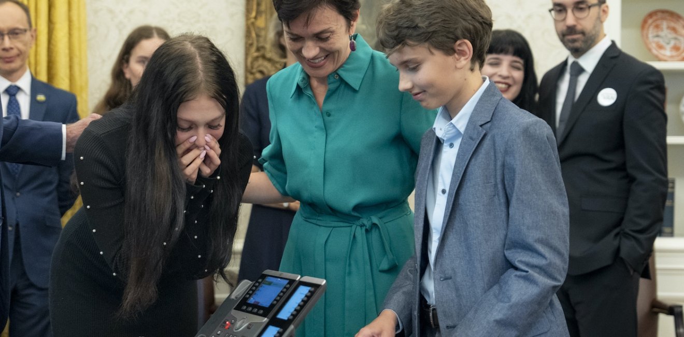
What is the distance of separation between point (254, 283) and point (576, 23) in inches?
81.5

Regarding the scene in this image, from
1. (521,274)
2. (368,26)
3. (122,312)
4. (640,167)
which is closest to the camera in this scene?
(521,274)

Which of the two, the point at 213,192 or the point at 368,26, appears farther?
the point at 368,26

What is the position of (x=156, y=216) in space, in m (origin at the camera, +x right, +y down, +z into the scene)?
(-0.39, 0.10, 1.53)

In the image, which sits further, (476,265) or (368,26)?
(368,26)

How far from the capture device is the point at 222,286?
12.9 feet

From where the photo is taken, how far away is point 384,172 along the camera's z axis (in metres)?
1.77

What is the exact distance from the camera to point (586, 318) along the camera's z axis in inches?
111

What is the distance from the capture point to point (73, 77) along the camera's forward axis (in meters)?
3.48

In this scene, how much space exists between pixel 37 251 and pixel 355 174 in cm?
177

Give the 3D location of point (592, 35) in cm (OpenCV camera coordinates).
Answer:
(102, -54, 296)

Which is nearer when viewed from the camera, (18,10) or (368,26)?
(18,10)

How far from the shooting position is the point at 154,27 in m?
3.37

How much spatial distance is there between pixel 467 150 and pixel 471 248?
20cm

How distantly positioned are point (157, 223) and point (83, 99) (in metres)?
2.19

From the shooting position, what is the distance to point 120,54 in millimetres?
3350

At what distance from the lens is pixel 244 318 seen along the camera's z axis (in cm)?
135

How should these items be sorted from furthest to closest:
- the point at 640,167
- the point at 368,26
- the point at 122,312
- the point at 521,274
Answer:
1. the point at 368,26
2. the point at 640,167
3. the point at 122,312
4. the point at 521,274

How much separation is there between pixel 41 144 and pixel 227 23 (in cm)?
192

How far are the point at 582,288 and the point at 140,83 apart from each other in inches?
77.4

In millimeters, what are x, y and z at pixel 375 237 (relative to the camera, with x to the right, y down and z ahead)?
(82, 168, 1787)

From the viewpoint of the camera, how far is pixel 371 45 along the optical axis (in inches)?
147

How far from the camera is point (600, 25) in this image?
298 cm
